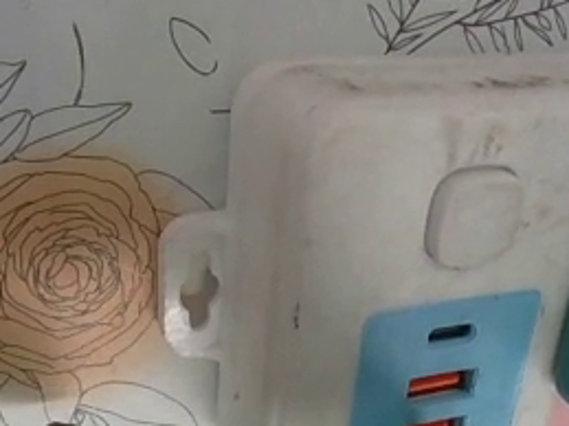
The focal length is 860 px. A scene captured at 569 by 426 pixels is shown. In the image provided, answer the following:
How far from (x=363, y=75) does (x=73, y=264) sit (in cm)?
5.7

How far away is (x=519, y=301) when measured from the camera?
13.9 centimetres

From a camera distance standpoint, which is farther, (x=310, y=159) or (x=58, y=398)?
(x=58, y=398)

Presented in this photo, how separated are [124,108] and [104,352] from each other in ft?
0.148

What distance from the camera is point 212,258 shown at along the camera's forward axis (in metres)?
0.151

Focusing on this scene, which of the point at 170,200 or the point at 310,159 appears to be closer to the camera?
the point at 310,159

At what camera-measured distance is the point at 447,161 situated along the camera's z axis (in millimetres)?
125

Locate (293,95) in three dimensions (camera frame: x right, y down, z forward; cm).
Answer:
(0.1, -1.6, 12.7)

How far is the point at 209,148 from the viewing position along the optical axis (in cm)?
14.8

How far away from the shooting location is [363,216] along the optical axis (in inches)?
4.87

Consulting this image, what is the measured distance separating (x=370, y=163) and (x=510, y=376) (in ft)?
0.163

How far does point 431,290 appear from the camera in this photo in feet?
0.434

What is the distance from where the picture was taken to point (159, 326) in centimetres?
15.7

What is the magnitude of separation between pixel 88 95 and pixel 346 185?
0.044 meters

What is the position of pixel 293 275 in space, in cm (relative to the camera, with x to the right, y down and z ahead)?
(0.1, 0.9, 12.6)

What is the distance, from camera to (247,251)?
13.9 cm

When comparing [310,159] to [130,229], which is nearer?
[310,159]

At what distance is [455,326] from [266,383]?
0.105ft

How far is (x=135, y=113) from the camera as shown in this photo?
14.1cm

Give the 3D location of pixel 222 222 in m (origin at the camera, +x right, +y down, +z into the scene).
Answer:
(-0.011, 0.002, 0.149)
